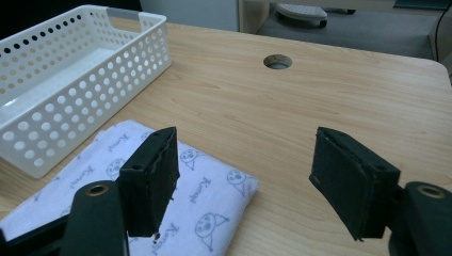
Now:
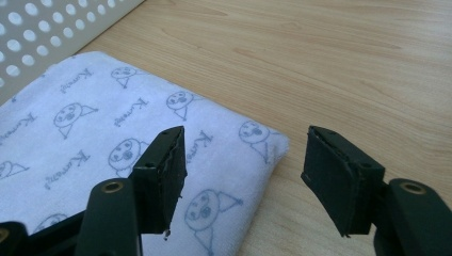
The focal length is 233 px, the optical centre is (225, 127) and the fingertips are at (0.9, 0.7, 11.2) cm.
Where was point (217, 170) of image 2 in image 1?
[214, 201]
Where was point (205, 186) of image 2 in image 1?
[207, 211]
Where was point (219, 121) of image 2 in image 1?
[214, 170]
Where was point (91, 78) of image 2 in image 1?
[128, 141]
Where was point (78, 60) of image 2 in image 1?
[118, 127]
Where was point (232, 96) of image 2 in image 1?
[223, 151]
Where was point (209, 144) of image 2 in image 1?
[209, 185]
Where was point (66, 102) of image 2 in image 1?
[113, 158]
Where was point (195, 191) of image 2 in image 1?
[201, 214]
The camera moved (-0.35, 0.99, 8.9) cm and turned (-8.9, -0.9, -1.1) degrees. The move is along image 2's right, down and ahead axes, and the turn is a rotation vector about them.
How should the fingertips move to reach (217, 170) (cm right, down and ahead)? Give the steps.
In image 1: (214, 201)
Lens distortion: small
Corrected for the turn = (214, 201) rotated by (8.9, 0.9, 1.1) degrees = (217, 163)
Parallax in y = 163 - 170 = -7 px, too small to triangulate
Depth by eye: about 12.4 cm
Right of the camera = (x - centre x) * depth / focal length = (217 - 225) * 12.4 / 233 = -0.4 cm
Down from the camera = (y - centre y) * depth / focal length = (170 - 127) * 12.4 / 233 = 2.3 cm
Offset = (right, down, depth) - fingertips = (-0.4, 2.3, 12.4) - (0.9, 0.7, 11.2) = (-1.3, 1.6, 1.2) cm
Would the fingertips close on that exact spot? no
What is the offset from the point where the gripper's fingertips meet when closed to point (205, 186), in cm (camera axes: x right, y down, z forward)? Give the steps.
In image 1: (207, 211)
Lens distortion: small
Corrected for the turn = (207, 211) rotated by (8.9, 0.9, 1.1) degrees = (210, 172)
Parallax in y = 172 - 186 = -14 px
Pixels from centre = 172 - 127 = 45 px
Depth = (focal length * move down - pixels from centre * move ahead) / parallax = (233 * 0.99 - 45 * 8.9) / (-14) = (230.67 - 400.5) / (-14) = -169.83 / (-14) = 12.1 cm
Right of the camera = (x - centre x) * depth / focal length = (205 - 225) * 12.1 / 233 = -1.0 cm
Down from the camera = (y - centre y) * depth / focal length = (186 - 127) * 12.1 / 233 = 3.1 cm
Offset = (right, down, depth) - fingertips = (-1.0, 3.1, 12.1) - (0.9, 0.7, 11.2) = (-1.9, 2.4, 0.9) cm
Would the fingertips close on that exact spot? no
